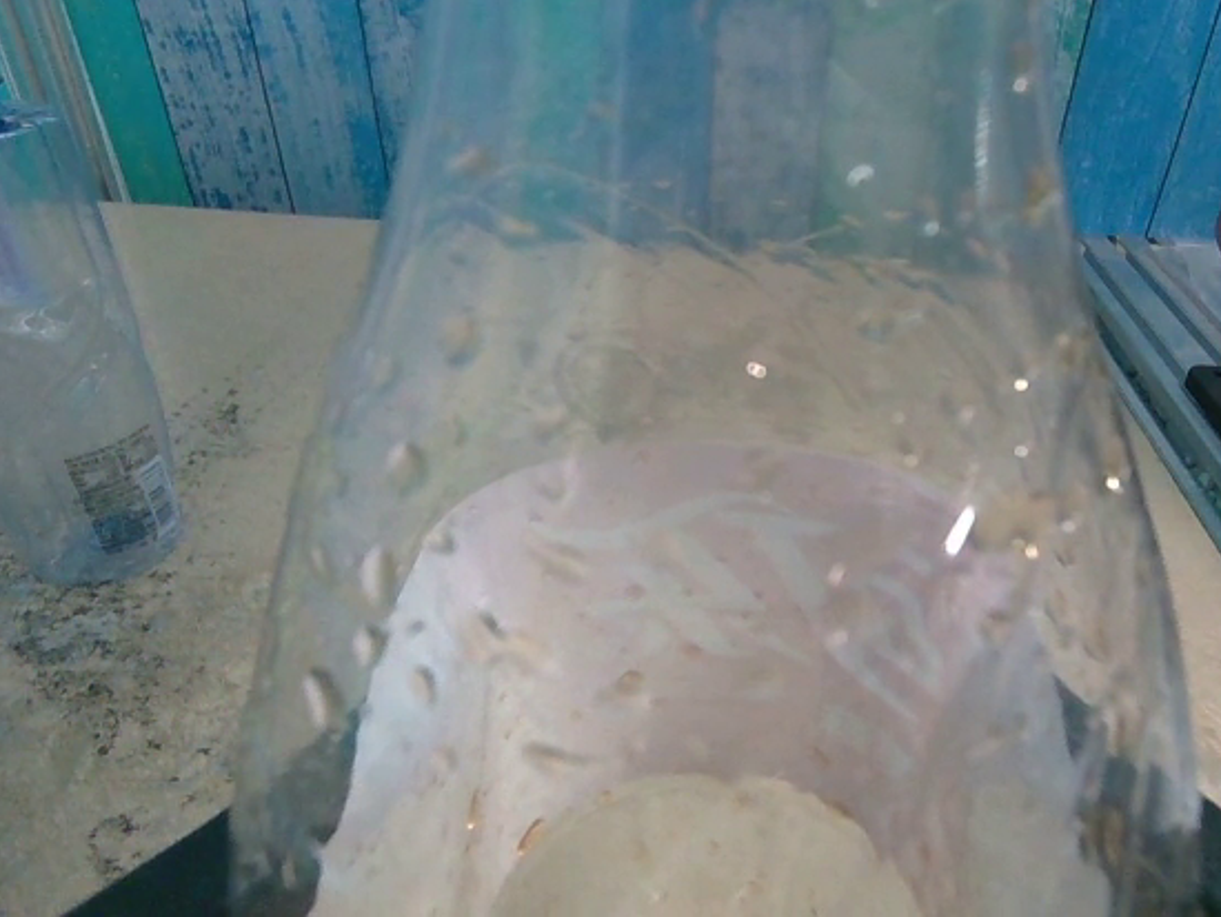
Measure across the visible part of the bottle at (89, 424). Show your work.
Physical size ≈ 13.5 cm
Edge pixels: (89, 187), (89, 582)
Apparent size = 582 - 187 = 395 px
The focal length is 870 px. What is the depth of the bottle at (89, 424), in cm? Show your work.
Depth = focal length · physical size / apparent size = 870 · 13.5 / 395 = 29.7 cm
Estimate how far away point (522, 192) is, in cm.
44.9
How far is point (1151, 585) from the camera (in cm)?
32.9
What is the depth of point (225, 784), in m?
0.241
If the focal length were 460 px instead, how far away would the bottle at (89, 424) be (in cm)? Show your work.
Depth = focal length · physical size / apparent size = 460 · 13.5 / 395 = 15.7 cm
